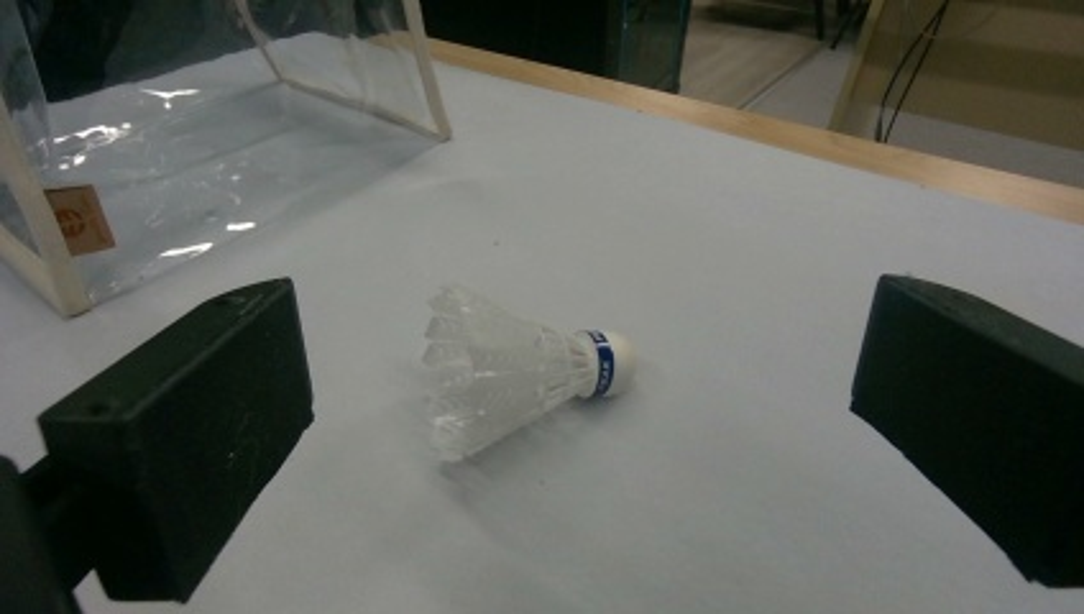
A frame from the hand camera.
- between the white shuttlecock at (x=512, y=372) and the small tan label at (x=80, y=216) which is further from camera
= small tan label
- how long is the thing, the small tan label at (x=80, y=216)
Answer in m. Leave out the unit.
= 0.031
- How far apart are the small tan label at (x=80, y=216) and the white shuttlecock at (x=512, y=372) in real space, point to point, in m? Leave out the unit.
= 0.219
